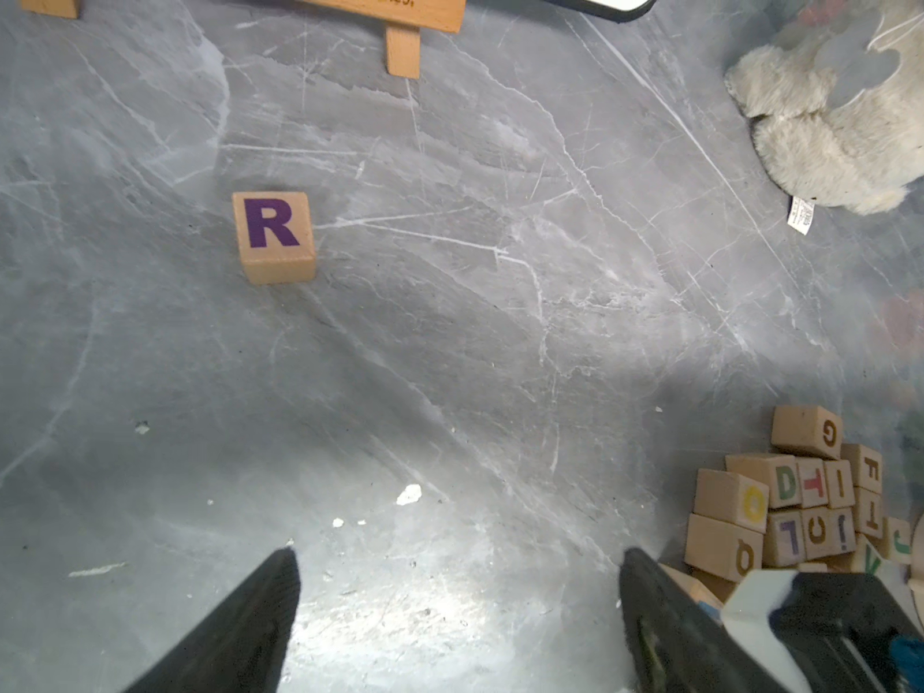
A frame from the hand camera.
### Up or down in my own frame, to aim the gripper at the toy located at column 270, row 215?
In the tool frame, the vertical direction toward the toy located at column 270, row 215 is up.

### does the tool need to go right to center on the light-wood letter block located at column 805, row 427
yep

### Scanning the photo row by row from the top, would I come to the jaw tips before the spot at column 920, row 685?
Yep.

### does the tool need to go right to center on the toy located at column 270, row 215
nope

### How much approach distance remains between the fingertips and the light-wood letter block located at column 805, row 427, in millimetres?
About 165 millimetres.

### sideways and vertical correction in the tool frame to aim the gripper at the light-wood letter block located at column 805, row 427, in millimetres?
Go 249 millimetres to the right and 87 millimetres down.

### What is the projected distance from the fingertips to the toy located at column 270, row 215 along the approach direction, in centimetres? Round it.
Looks like 11 centimetres.

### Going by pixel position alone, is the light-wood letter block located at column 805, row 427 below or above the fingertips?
In the shot, the light-wood letter block located at column 805, row 427 is above the fingertips.

